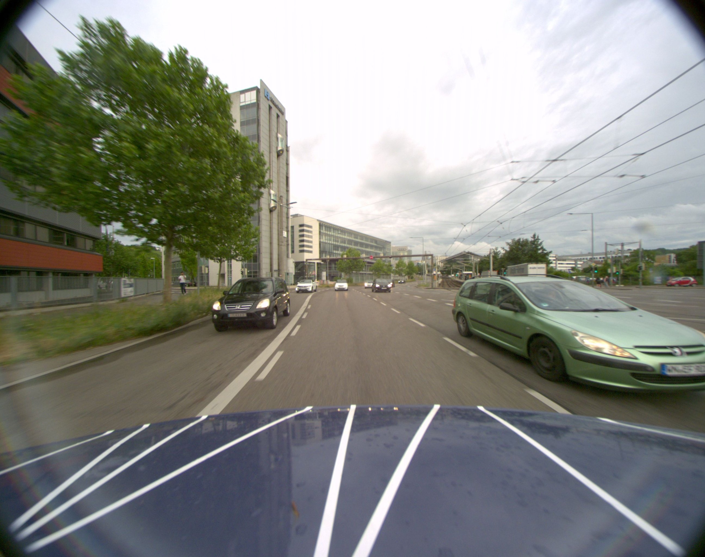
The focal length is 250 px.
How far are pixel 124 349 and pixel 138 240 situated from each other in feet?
11.3

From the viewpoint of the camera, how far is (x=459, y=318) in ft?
20.7

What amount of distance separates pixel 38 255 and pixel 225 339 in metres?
25.4

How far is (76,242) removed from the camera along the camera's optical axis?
2540 cm

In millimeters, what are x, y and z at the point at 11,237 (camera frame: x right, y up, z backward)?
(-24720, 3124, -17850)

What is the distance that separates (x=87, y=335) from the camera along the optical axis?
5.86 meters

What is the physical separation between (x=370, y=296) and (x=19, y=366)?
60.0 feet

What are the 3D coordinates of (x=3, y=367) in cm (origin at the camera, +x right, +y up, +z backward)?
(-674, -167, -477)

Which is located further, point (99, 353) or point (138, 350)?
point (138, 350)

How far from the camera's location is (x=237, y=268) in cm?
5421

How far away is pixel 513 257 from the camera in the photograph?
69.9 m

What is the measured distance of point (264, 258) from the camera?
5172cm

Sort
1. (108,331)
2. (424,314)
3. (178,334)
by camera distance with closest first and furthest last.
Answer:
(108,331) → (178,334) → (424,314)

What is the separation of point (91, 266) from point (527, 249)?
8698 centimetres

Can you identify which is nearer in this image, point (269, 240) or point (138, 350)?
point (138, 350)

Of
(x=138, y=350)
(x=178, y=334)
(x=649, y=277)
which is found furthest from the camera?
(x=649, y=277)

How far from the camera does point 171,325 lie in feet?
26.0

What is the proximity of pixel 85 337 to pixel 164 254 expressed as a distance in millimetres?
5008

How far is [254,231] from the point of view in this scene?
71.3ft

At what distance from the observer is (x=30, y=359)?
5.07 metres

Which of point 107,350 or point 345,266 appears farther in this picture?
point 345,266

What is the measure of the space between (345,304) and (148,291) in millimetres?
17882

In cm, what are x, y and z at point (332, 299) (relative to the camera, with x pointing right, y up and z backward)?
(-164, -137, -1899)
